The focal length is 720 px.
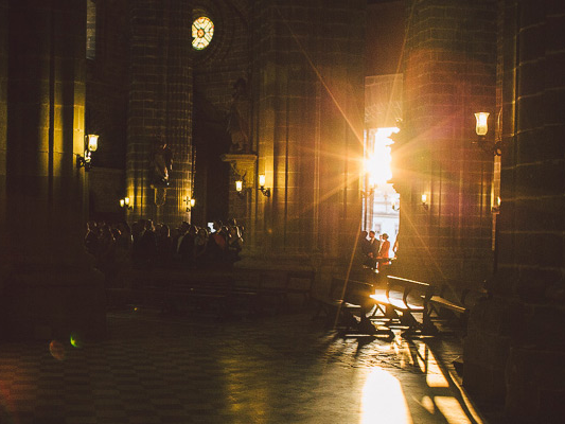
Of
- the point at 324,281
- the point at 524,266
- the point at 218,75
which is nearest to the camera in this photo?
the point at 524,266

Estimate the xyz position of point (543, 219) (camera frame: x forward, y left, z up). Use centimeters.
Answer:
(657, -238, -7)

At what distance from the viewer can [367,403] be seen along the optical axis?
6340 millimetres

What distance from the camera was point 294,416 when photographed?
584 centimetres

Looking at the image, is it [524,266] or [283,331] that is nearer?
[524,266]

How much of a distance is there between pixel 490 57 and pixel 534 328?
1337 cm

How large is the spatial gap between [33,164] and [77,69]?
1.46 meters

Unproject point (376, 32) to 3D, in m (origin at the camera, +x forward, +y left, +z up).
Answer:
(27.15, -3.56, 6.78)

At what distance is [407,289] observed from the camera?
11.0 m

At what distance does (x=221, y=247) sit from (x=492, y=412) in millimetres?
10781

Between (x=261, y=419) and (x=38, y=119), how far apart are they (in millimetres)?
5817

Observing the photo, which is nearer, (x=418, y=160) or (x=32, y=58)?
(x=32, y=58)

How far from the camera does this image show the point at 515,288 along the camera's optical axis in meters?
6.63

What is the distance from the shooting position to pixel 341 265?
49.2 feet

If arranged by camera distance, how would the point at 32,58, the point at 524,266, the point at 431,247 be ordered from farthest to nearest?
the point at 431,247
the point at 32,58
the point at 524,266

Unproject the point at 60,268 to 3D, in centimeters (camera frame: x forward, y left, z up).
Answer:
(962, 295, -76)

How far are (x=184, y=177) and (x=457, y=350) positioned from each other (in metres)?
16.8

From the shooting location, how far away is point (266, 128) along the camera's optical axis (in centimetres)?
1493

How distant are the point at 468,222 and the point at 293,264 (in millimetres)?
5478

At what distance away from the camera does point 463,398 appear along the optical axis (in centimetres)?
667

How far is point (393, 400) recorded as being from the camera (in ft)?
21.3

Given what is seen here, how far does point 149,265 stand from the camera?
54.1 ft

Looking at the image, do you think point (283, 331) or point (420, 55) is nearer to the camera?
point (283, 331)
